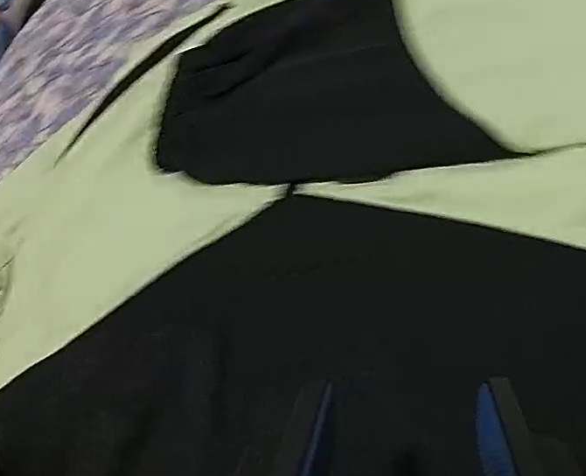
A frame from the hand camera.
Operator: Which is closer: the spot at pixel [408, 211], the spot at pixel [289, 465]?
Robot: spot at pixel [289, 465]
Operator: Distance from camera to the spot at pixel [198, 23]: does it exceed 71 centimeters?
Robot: nope
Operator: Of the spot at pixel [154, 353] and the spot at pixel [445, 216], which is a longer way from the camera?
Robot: spot at pixel [154, 353]
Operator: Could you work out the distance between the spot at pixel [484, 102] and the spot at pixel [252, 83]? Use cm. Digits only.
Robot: 18.0
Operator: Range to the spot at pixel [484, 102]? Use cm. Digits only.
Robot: 26.1
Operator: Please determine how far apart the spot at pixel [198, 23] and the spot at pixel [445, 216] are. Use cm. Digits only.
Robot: 33.8
